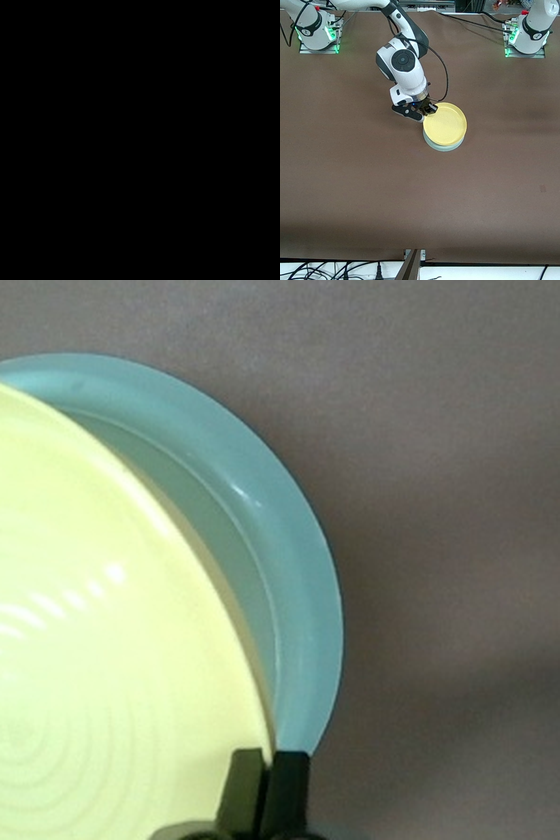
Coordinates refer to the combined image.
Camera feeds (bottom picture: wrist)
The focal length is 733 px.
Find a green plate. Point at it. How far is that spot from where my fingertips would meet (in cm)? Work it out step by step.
Where the fingertips would meet: pixel (275, 797), depth ≈ 16.4 cm
Green plate: pixel (281, 548), depth ≈ 22.4 cm
Forward = object depth − fingertip depth = 22.4 − 16.4 = 6.0 cm
Right of the fingertips ≈ -0.2 cm
Down from the fingertips ≈ -5.5 cm
Straight-line distance = √(forward² + right² + down²) = √(6.0² + (-0.2)² + (-5.5)²) = 8.1 cm
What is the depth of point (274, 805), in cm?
13.3
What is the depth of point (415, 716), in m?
0.24
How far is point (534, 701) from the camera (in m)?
0.23
